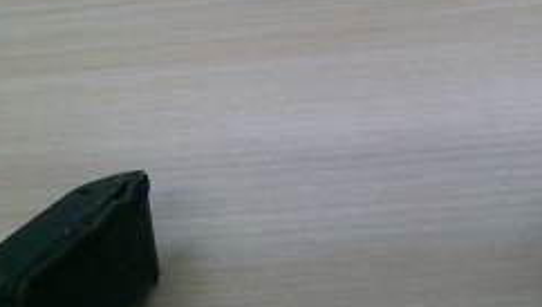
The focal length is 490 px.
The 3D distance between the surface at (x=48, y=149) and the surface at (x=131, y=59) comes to 3 cm.
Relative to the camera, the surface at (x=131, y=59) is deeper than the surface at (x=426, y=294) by 4 cm.
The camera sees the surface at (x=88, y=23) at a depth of 14 cm.
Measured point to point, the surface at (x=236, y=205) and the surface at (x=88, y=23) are 7 cm apart.
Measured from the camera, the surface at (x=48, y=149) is 12 cm away.
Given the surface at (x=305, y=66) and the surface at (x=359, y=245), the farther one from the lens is the surface at (x=305, y=66).
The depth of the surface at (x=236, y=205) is 11 cm.
